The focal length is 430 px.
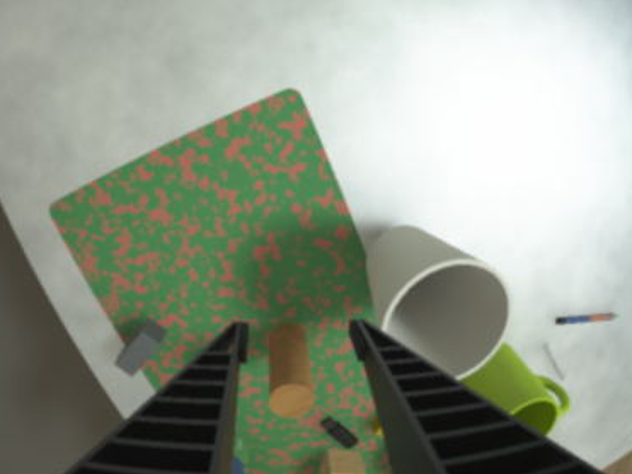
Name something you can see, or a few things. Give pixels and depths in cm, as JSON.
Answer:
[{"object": "cup", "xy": [442, 302], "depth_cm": 31.9}, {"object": "block", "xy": [140, 346], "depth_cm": 31.9}, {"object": "USB stick", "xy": [339, 432], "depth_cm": 38.6}, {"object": "mug", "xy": [520, 389], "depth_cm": 31.4}, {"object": "cylinder", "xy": [290, 372], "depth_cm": 28.6}]

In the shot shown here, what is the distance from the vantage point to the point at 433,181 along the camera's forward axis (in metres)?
0.327

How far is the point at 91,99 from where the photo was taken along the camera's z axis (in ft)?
0.915

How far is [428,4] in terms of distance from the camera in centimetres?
28.3

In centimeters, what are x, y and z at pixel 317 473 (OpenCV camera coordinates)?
(0.9, 25.3, 41.7)

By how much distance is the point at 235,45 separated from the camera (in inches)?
11.01

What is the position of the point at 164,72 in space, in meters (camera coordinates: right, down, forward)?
(-0.107, -0.118, 0.280)

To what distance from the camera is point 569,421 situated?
1.450 ft

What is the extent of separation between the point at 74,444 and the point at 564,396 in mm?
798

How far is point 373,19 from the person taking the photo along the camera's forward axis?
0.283 metres

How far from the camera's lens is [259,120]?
29.8cm

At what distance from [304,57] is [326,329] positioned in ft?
0.712

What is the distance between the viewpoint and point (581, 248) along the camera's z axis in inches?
14.27
